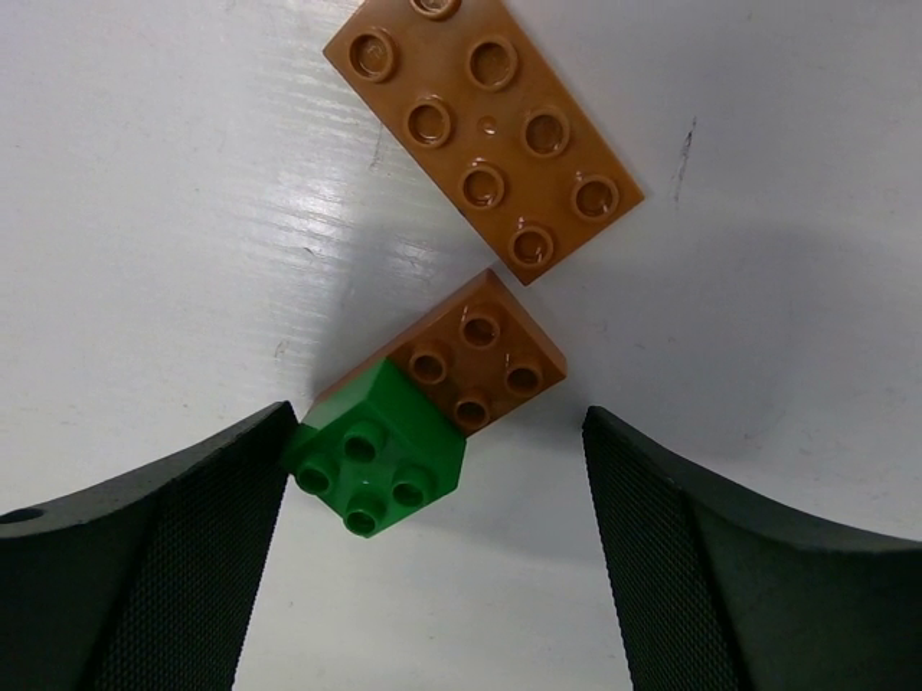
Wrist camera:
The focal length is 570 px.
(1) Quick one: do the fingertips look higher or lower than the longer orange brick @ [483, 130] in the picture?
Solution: The fingertips are lower in the picture.
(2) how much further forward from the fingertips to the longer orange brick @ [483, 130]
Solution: Close to 2.3 cm.
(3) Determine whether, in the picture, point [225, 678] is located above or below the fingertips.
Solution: In the picture, point [225, 678] is below the fingertips.
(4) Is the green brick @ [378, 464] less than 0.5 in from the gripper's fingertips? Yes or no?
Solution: No
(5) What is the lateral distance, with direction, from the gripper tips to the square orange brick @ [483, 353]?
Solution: Best guess: 1.2 cm right.
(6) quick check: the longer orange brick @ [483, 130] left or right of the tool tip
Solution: The answer is right.
